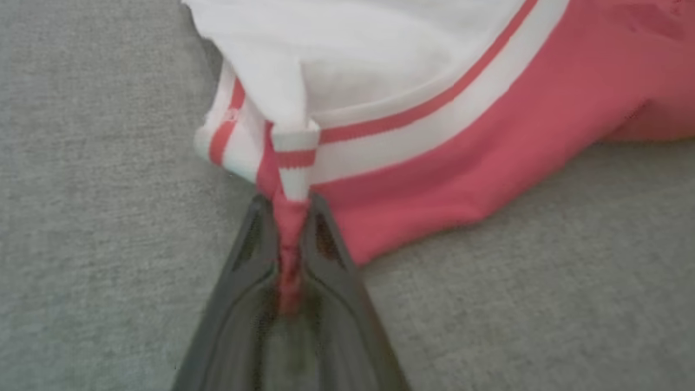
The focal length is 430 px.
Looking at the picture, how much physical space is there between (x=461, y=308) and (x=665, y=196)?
8.6 cm

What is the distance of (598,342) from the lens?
106 mm

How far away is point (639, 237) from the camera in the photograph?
12.8cm

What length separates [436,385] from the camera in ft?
0.297

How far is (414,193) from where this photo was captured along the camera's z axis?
0.379 ft

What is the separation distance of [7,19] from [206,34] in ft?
0.264

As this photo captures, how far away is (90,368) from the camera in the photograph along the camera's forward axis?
0.075 m

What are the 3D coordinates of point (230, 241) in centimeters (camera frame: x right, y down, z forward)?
(-2.7, 1.1, 9.7)

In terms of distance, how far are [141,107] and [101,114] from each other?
0.011 m

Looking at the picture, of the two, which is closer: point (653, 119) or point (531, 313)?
point (531, 313)

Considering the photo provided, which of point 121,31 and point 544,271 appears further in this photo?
point 121,31

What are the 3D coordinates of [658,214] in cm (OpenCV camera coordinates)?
(9.1, 0.5, 13.6)

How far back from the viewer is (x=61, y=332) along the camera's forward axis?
77 millimetres

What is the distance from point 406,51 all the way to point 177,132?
74mm

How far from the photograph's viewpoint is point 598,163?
14.4cm

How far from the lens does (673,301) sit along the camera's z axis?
118 millimetres

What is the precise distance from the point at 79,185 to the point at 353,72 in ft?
0.250

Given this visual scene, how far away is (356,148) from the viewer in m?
0.108

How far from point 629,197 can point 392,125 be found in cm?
7.8

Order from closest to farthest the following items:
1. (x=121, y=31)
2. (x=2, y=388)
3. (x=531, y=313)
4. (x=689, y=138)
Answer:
1. (x=2, y=388)
2. (x=531, y=313)
3. (x=121, y=31)
4. (x=689, y=138)

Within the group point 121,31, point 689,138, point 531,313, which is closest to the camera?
point 531,313

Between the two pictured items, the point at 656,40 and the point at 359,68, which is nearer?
the point at 359,68

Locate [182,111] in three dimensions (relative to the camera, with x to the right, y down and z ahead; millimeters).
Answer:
(-48, -25, 119)
